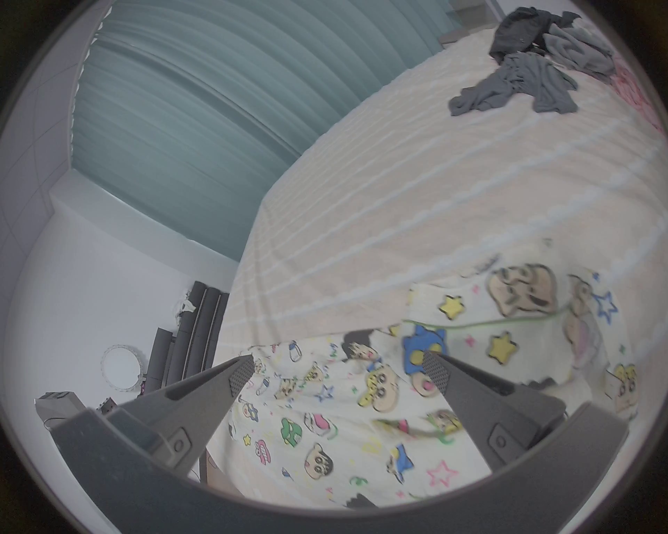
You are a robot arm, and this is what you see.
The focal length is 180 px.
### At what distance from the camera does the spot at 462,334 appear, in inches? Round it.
5 inches

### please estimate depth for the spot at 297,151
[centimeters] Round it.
120 centimeters

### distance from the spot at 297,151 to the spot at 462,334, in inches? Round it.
58 inches

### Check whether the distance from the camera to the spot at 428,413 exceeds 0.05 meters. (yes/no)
Yes

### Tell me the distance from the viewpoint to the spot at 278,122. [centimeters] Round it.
102 centimeters

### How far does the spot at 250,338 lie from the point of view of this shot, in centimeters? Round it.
41 centimeters

